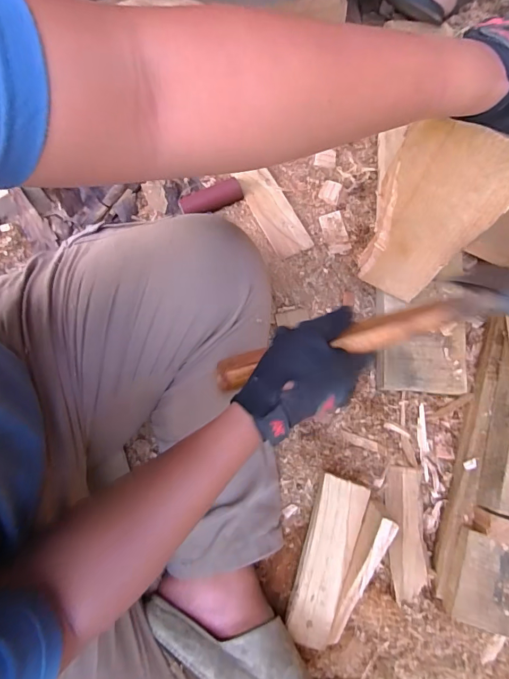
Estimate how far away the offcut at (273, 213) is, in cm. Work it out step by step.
Edges: (247, 171), (297, 254)
Actual size ≈ 16.3 cm
Size in the image = √((297 − 247)² + (254 − 171)²) = 97 px
Focal length ≈ 400 px
Depth = focal length × actual size ÷ size in the image = 400 × 16.3 ÷ 97 = 67.2 cm
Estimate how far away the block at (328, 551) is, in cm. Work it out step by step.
Edges: (347, 480), (306, 649)
Actual size ≈ 23.3 cm
Size in the image = √((347 − 306)² + (649 − 480)²) = 174 px
Depth = focal length × actual size ÷ size in the image = 400 × 23.3 ÷ 174 = 53.6 cm
